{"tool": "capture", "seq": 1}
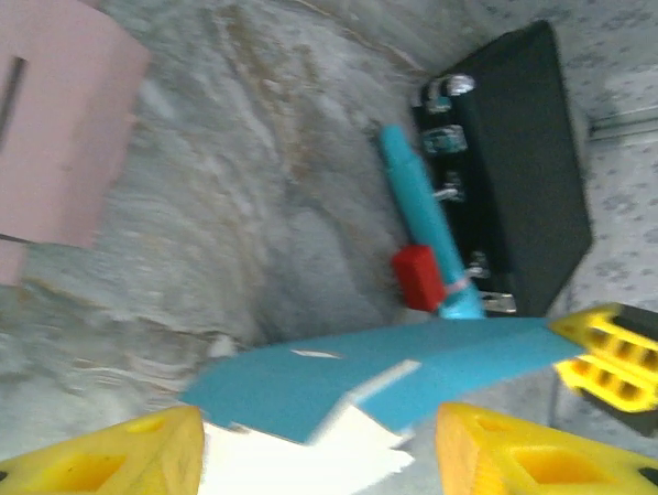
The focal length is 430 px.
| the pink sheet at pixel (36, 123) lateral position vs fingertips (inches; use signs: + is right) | -5.8 |
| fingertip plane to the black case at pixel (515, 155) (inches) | 14.8 |
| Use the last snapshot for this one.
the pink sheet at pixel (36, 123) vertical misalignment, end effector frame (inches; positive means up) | +1.7 |
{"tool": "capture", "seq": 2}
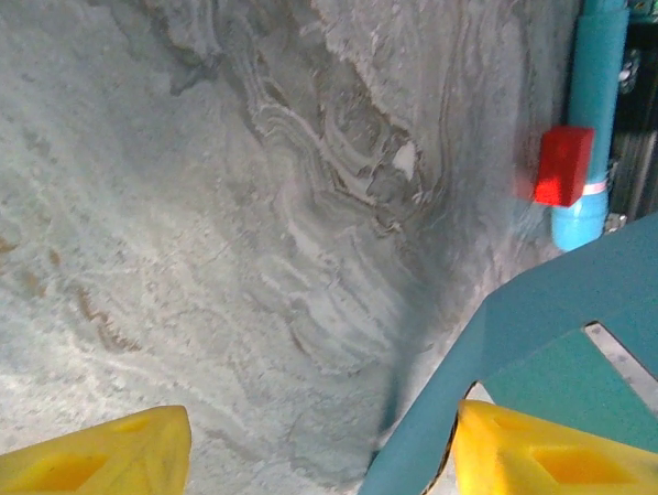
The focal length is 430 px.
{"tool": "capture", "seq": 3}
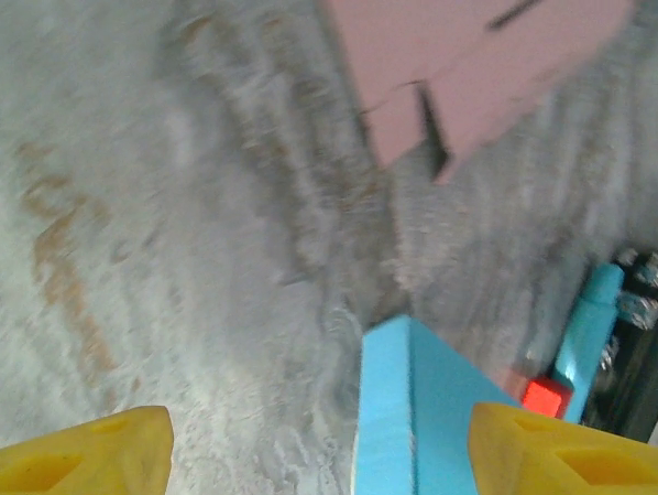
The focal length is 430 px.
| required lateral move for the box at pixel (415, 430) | right |
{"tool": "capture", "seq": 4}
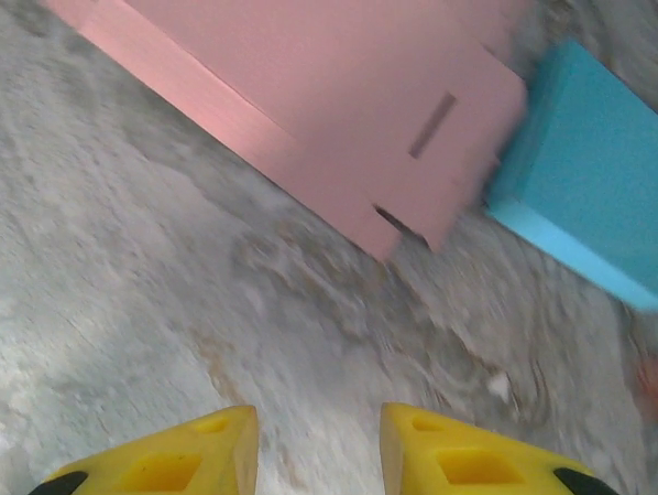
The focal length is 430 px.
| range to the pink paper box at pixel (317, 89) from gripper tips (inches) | 8.8 |
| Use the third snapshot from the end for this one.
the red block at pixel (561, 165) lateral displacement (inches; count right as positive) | +7.9 |
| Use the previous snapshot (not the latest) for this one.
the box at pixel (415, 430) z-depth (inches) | 6.3 |
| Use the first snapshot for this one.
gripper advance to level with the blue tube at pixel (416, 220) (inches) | 12.9 |
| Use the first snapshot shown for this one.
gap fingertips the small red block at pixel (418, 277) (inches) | 13.1 |
